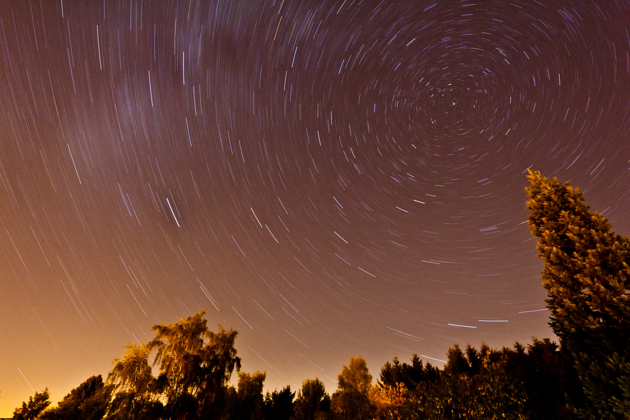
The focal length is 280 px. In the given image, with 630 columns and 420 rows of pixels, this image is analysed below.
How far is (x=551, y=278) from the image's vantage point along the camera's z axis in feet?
37.0

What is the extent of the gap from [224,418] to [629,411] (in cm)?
2056

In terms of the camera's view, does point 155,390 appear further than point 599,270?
Yes

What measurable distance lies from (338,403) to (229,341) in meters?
9.19

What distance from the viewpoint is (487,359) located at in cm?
1484

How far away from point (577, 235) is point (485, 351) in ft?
28.2

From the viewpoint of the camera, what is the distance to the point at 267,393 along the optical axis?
73.2 feet

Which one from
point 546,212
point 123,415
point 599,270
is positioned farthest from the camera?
point 123,415

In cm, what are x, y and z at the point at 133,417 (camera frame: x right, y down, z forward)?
(-1125, 1281, 1756)

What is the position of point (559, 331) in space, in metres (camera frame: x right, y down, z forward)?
(9.27, 4.62, 10.75)

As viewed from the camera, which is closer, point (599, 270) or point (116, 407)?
point (599, 270)

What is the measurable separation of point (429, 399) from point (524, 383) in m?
3.61

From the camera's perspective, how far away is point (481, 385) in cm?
1030

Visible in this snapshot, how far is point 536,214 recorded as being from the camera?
1249 centimetres

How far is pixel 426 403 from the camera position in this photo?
1023 centimetres

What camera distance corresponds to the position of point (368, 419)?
12023 millimetres

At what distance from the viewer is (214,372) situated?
2072cm

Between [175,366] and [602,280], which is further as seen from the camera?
[175,366]

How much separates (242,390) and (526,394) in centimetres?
2062

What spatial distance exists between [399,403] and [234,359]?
1229cm

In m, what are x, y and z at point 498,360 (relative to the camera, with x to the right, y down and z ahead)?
(9.23, 7.57, 14.27)

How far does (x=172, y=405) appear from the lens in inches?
742

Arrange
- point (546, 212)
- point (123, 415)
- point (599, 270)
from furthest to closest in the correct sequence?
1. point (123, 415)
2. point (546, 212)
3. point (599, 270)
